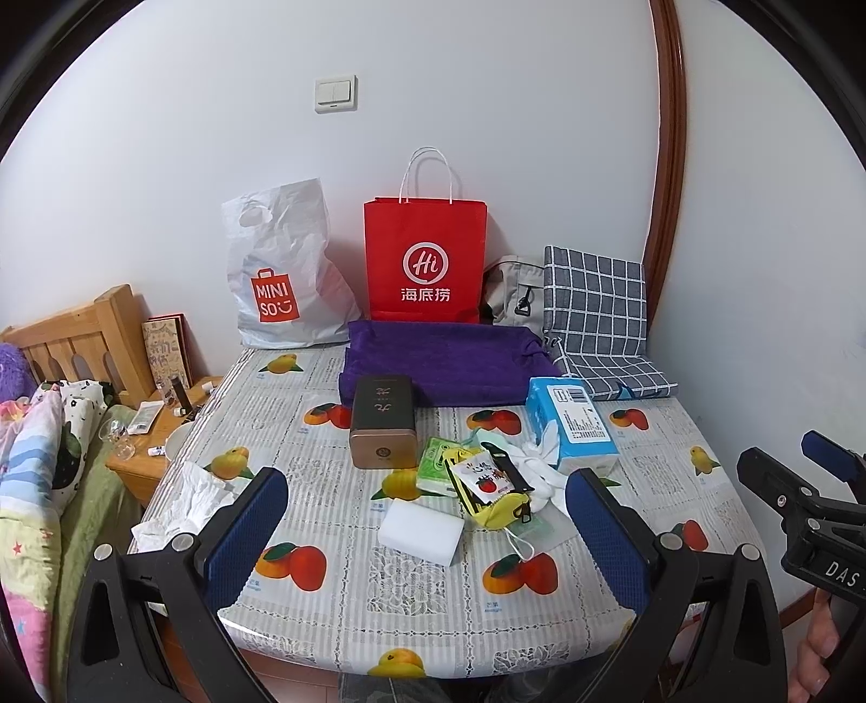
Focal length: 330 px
(1) Judging by the image, how wide do you think the dark tin box @ (383,422) is (mm)?
Solution: 76 mm
(2) Which has the larger distance to the camera, the green tissue pack @ (436,471) or the white plastic bag @ (282,280)?
Solution: The white plastic bag
(3) farther from camera: the folded purple towel @ (444,359) or the white sponge @ (421,532)?
Solution: The folded purple towel
(4) Camera-wise, the grey bag @ (514,294) or the blue tissue pack @ (574,425), which is closer?
Solution: The blue tissue pack
(5) How far away from the viewer does the red paper bag @ (425,264) sit (mm)?
Solution: 604 mm
